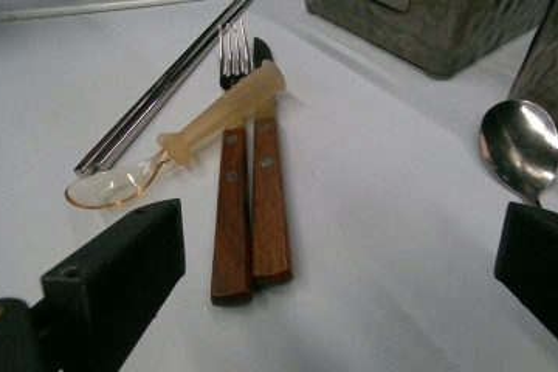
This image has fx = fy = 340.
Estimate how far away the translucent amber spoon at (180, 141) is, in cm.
17.6
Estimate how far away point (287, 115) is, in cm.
20.5
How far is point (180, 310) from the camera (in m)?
0.134
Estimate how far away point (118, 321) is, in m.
0.062
